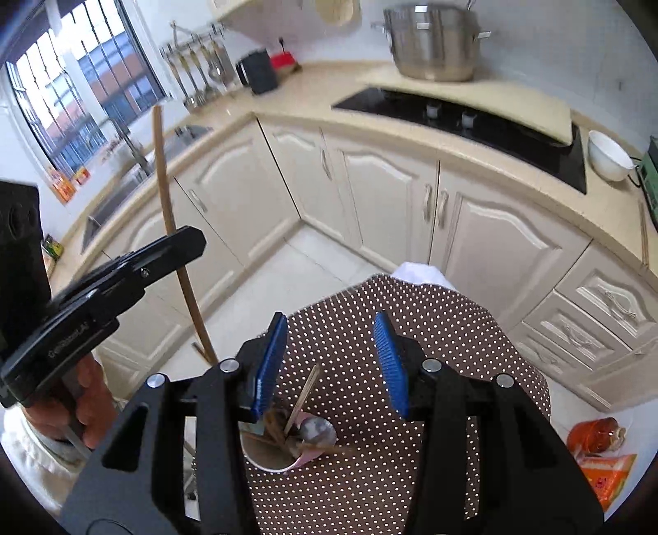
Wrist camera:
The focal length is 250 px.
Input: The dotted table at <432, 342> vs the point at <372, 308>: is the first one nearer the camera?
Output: yes
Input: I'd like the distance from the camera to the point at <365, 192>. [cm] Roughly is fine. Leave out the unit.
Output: 85
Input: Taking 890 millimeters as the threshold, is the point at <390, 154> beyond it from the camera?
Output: no
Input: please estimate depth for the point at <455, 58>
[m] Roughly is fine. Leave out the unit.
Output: 0.47
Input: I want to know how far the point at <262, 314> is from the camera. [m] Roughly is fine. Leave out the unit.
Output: 1.26
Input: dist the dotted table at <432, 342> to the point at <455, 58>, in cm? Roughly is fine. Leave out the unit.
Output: 70
